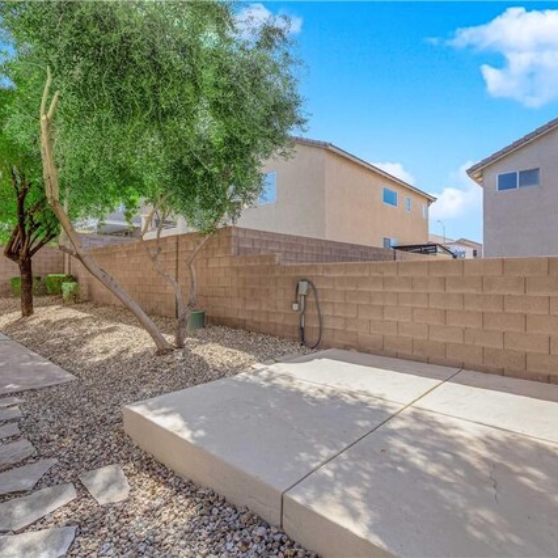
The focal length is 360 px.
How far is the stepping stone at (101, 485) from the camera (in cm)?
242.2
